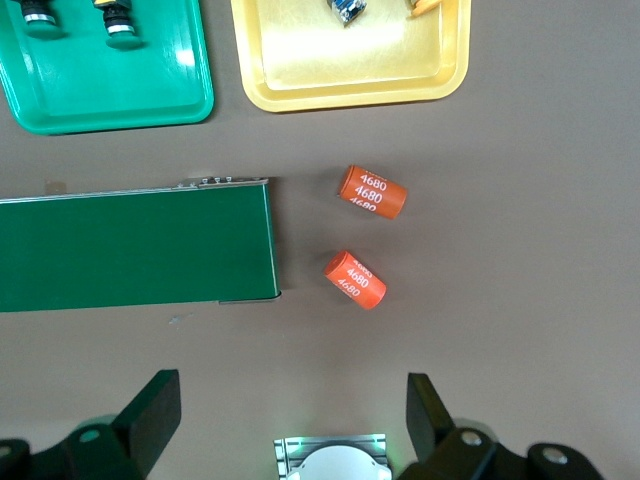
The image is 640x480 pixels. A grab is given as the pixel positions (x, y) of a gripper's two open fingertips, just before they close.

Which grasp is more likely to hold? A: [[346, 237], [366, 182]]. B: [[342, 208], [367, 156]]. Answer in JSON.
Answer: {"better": "B", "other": "finger_hits_object"}

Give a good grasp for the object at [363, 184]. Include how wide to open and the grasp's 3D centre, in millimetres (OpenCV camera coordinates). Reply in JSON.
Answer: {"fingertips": [[360, 210], [382, 167]], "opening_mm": 64, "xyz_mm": [65, -69, 515]}

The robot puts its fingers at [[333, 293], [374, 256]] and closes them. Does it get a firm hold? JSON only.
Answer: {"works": true}

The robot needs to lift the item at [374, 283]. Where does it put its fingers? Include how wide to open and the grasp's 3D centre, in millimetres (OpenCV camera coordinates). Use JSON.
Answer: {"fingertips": [[332, 293], [379, 259]], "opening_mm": 85, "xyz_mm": [48, 50, 557]}

